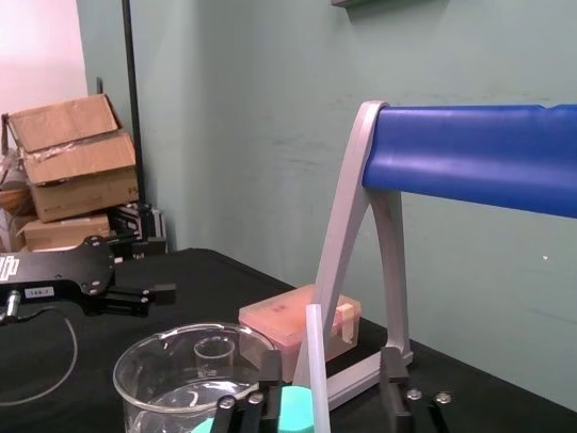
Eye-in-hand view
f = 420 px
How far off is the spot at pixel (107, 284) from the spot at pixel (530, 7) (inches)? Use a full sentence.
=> The spot at pixel (107, 284) lies at a distance from the spot at pixel (530, 7) of about 25.5 inches.
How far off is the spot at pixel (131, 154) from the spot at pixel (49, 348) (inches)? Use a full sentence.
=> The spot at pixel (131, 154) lies at a distance from the spot at pixel (49, 348) of about 53.1 inches.
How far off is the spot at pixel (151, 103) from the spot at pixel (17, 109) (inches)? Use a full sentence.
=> The spot at pixel (151, 103) lies at a distance from the spot at pixel (17, 109) of about 39.6 inches.
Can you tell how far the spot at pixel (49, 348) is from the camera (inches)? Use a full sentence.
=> The spot at pixel (49, 348) appears at a camera distance of 19.4 inches.
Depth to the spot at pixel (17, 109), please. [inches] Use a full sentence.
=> From the lens, the spot at pixel (17, 109) is about 86.3 inches away.
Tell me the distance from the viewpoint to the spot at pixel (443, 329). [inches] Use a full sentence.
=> Looking through the camera, the spot at pixel (443, 329) is about 30.6 inches away.
